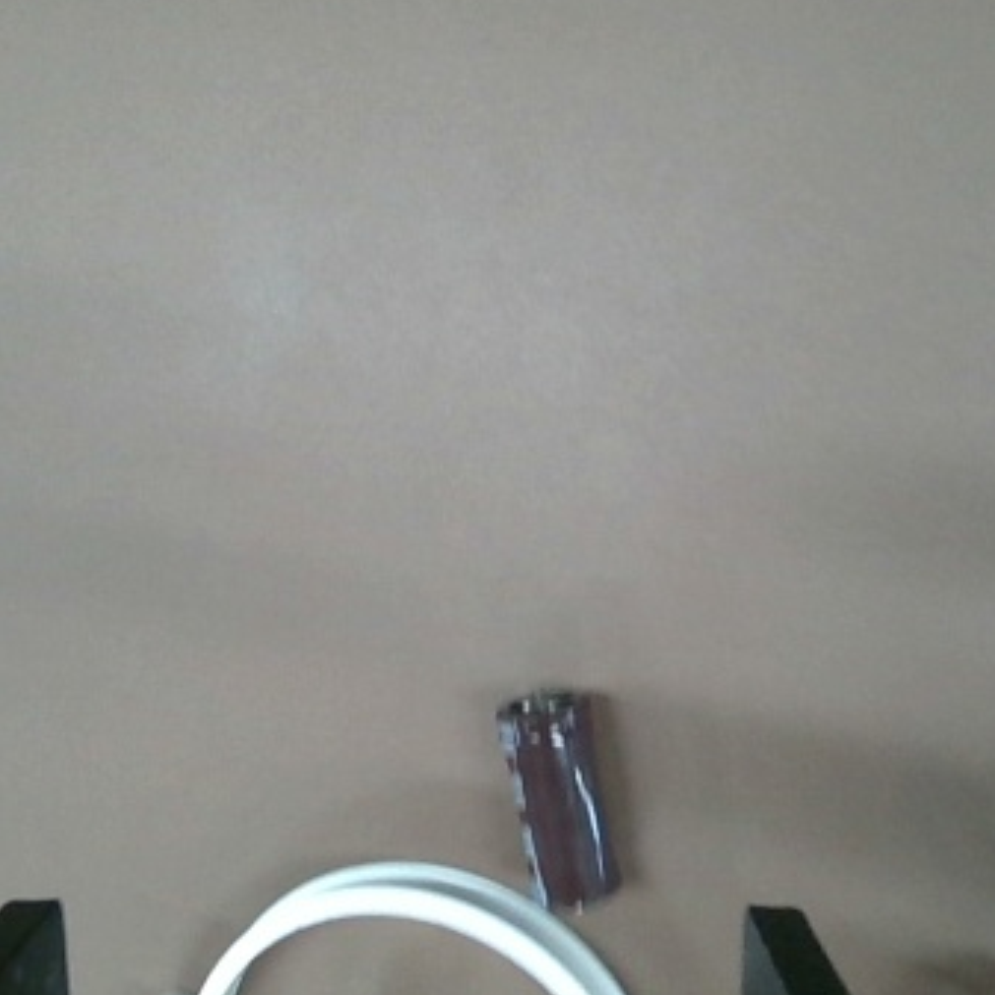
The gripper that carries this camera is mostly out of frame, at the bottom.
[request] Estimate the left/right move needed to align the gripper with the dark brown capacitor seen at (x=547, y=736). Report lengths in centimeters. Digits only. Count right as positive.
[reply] 3.2
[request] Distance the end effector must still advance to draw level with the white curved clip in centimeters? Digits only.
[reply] 19.1
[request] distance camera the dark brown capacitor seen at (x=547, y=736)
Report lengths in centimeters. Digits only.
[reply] 34.6
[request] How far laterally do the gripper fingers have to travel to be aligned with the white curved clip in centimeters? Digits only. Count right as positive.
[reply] 0.2
